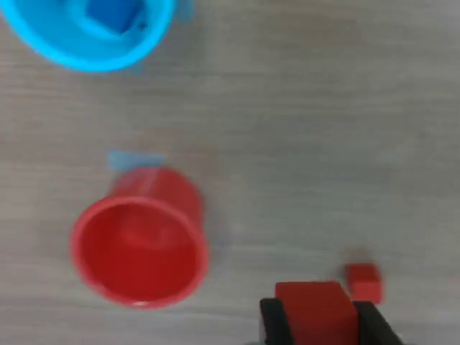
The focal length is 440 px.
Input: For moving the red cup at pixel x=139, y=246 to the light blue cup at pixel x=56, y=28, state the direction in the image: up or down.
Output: up
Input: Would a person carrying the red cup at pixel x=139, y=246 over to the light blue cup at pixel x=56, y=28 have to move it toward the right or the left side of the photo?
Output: left
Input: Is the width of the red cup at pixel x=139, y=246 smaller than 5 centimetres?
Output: No.
